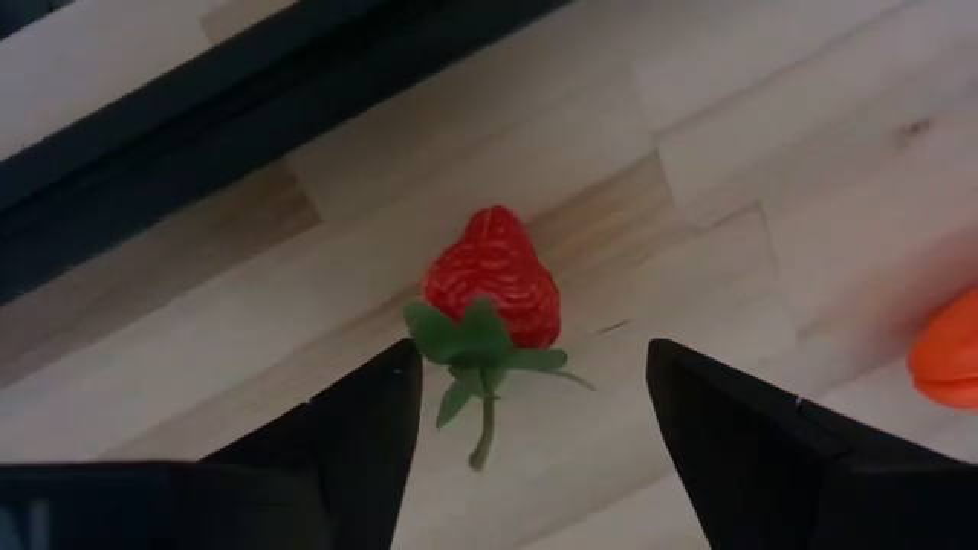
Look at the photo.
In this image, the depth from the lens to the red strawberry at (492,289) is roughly 0.095 meters.
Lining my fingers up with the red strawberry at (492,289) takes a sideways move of 0.010 meters left.
